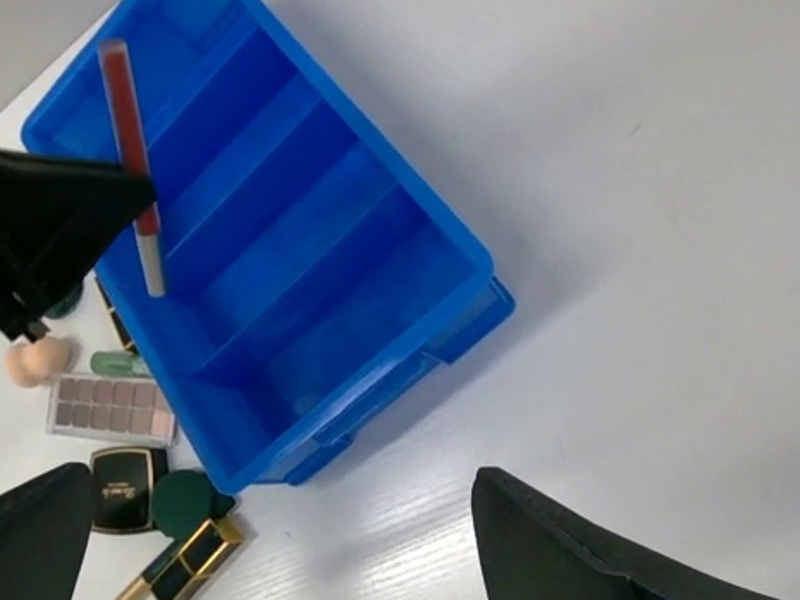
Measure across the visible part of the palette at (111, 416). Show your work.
Real size ≈ 5.0 cm
Edges: (109, 440), (115, 378)
Size in the image = √((115 − 109)² + (440 − 378)²) = 62 px
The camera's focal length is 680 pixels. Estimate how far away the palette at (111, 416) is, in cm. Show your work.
Distance from the camera = focal length × real size / size in the image = 680 × 5.0 / 62 = 54.8 cm
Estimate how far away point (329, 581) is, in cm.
44.3
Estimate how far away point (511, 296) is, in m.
0.41
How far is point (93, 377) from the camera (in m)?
0.55
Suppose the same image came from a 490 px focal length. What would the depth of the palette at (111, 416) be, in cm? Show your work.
Distance from the camera = focal length × real size / size in the image = 490 × 5.0 / 62 = 39.5 cm
